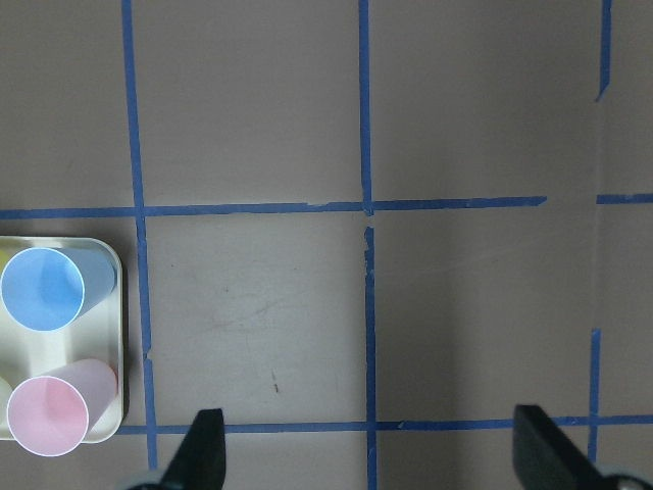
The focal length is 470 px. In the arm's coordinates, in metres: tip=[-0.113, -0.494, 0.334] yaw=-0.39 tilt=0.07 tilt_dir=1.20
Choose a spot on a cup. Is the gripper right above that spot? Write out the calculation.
Cup: pixel (57, 405)
Where the gripper would land: (344, 285)
Gap right in the picture ~ -0.295 m
Gap up in the picture ~ -0.113 m
Picture right, in the arm's axes = (cos(yaw), sin(yaw)) = (cos(-0.39), sin(-0.39)) = (0.925, -0.380)
Picture up, in the arm's axes = (-sin(yaw), cos(yaw)) = (0.380, 0.925)
Move = gap right * picture right + gap up * picture up = -0.295 * (0.925, -0.380) + (-0.113) * (0.380, 0.925) = (-0.316, 0.008) m
New position = tip + move = (-0.113, -0.494) + (-0.316, 0.008) = (-0.429, -0.486) m
Distance to move = sqrt((-0.316)**2 + 0.008**2) = 0.316 m
Lined up (within 0.02 m)? 0.316 >= 0.02, so no
